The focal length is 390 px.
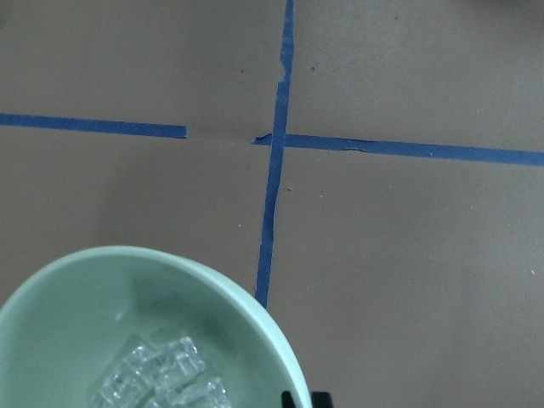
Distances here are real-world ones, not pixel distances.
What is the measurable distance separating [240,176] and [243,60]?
0.301 feet

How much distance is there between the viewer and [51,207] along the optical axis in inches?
12.27

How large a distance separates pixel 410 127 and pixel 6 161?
32.1 centimetres

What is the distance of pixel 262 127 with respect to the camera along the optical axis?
0.994 ft

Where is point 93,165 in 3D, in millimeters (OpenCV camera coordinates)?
(-143, -30, 312)

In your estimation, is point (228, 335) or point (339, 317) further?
point (339, 317)

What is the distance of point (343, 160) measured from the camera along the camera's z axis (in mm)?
296

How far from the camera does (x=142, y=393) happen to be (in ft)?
0.634

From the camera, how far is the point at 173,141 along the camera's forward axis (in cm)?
30.8

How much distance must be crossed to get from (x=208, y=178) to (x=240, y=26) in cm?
12.4

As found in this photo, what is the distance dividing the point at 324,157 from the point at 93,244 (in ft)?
0.627

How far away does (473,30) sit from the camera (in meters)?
0.295

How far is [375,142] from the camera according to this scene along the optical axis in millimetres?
295

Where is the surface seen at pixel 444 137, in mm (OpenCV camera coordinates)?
(126, -48, 291)

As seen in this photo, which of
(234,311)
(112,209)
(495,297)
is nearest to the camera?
(234,311)

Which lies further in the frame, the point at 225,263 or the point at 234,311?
the point at 225,263

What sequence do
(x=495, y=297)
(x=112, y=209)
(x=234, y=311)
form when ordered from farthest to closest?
(x=112, y=209)
(x=495, y=297)
(x=234, y=311)

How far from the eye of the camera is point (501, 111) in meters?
0.289

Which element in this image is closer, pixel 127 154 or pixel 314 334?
pixel 314 334

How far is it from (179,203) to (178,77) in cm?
10.0

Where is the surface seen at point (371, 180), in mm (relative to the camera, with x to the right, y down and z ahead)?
(73, -16, 293)

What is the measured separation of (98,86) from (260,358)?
25.0 centimetres

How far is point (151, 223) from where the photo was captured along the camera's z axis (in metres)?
0.304
